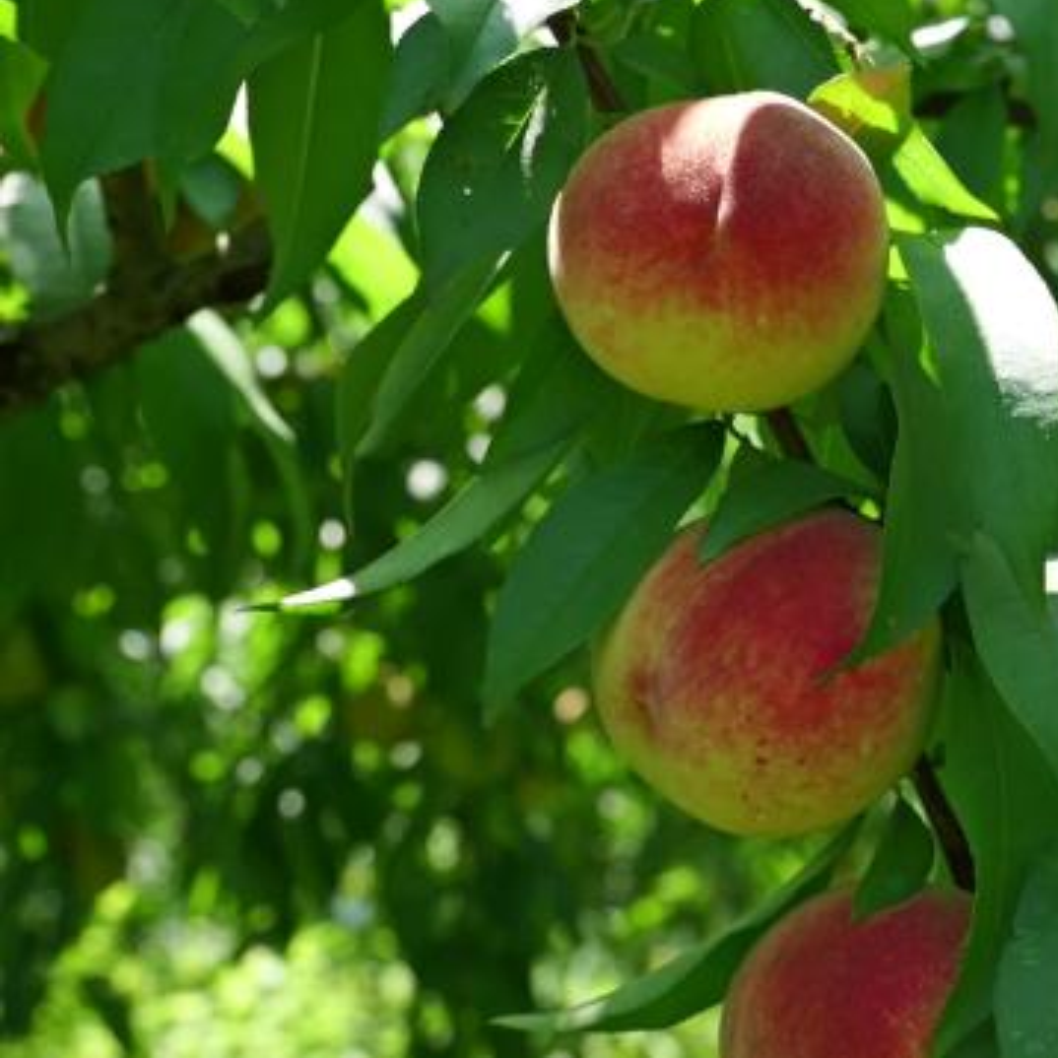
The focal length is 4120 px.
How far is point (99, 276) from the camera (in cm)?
118.6
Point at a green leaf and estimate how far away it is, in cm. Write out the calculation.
Position in the image: (690, 967)
Endpoints: (515, 1029), (855, 837)
Span in pixels = √((855 - 515)² + (1029 - 837)²) = 390 px
Physical span ≈ 8.6 cm
Depth = focal length · physical span / span in pixels = 4120 · 8.6 / 390 = 90.9 cm
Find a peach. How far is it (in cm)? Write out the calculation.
Position in the image: (766, 681)
Endpoints: (595, 675), (935, 684)
Span in pixels = √((935 - 595)² + (684 - 675)²) = 340 px
Physical span ≈ 7.2 cm
Depth = focal length · physical span / span in pixels = 4120 · 7.2 / 340 = 87.2 cm
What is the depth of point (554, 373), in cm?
93.7
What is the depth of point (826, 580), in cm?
87.0
